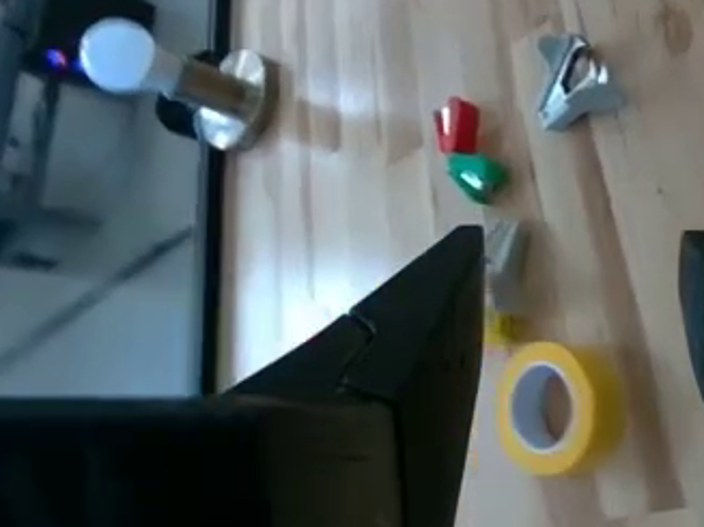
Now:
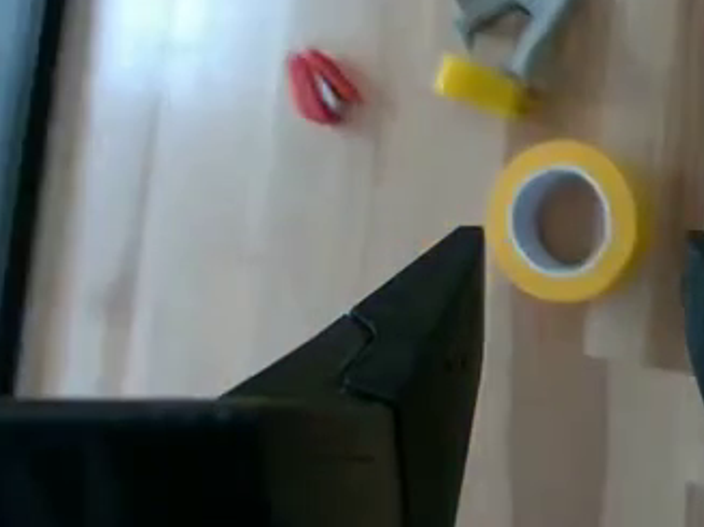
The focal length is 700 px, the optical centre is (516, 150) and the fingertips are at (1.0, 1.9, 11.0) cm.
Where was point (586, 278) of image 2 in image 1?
[566, 450]
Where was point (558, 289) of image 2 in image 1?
[549, 463]
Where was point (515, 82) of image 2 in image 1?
[494, 315]
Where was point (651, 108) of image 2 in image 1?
[593, 305]
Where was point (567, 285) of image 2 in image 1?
[554, 458]
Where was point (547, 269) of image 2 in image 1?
[539, 449]
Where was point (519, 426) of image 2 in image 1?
out of view
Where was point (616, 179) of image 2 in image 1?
[573, 364]
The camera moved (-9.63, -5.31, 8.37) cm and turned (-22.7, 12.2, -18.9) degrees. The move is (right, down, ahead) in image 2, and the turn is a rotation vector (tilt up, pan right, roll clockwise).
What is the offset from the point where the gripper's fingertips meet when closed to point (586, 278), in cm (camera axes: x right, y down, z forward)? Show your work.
In image 1: (566, 450)
Lens distortion: small
Without the rotation = (566, 450) rotated by (22.7, -12.2, 18.9) degrees = (369, 138)
Disparity in x = 369 - 586 = -217 px
Pixels from centre = 369 - 516 = -147 px
Depth = (focal length * move right - pixels from centre * move ahead) / disparity = (700 * (-9.63) - (-147) * 8.37) / (-217) = (-6741 - (-1230.39)) / (-217) = -5510.61 / (-217) = 25.4 cm
Right of the camera = (x - centre x) * depth / focal length = (586 - 516) * 25.4 / 700 = 2.5 cm
Down from the camera = (y - centre y) * depth / focal length = (278 - 150) * 25.4 / 700 = 4.6 cm
From the fingertips = (right, down, depth) - fingertips = (2.5, 4.6, 25.4) - (1.0, 1.9, 11.0) = (1.5, 2.7, 14.4) cm
Would closing now pinch that exact spot? no
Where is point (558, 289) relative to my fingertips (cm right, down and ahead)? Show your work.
In image 1: (549, 463)
Lens distortion: small
Without the rotation = (549, 463) rotated by (22.7, -12.2, 18.9) degrees = (350, 145)
Disparity in x = 350 - 558 = -208 px
Pixels from centre = 350 - 516 = -166 px
Depth = (focal length * move right - pixels from centre * move ahead) / disparity = (700 * (-9.63) - (-166) * 8.37) / (-208) = (-6741 - (-1389.42)) / (-208) = -5351.58 / (-208) = 25.7 cm
Right of the camera = (x - centre x) * depth / focal length = (558 - 516) * 25.7 / 700 = 1.5 cm
Down from the camera = (y - centre y) * depth / focal length = (289 - 150) * 25.7 / 700 = 5.1 cm
From the fingertips = (right, down, depth) - fingertips = (1.5, 5.1, 25.7) - (1.0, 1.9, 11.0) = (0.5, 3.2, 14.7) cm
Would closing now pinch that exact spot? no
